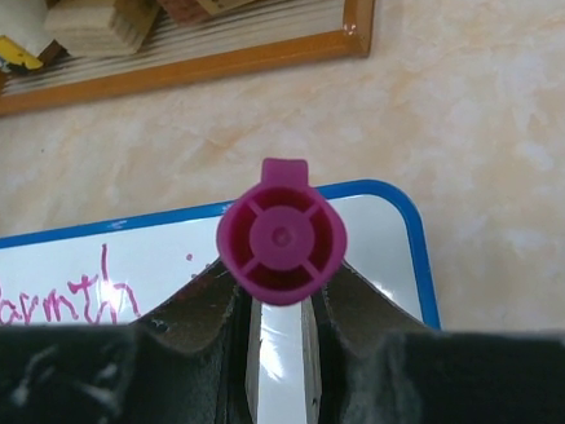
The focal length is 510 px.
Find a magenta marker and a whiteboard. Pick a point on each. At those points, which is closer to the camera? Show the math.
Magenta marker: at (282, 239), depth ≈ 7.2 cm
Whiteboard: at (96, 273), depth ≈ 24.5 cm
Depths: 7.2 < 24.5
Answer: magenta marker
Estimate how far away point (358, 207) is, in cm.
20.0
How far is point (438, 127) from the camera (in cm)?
35.7
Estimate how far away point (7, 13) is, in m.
0.520
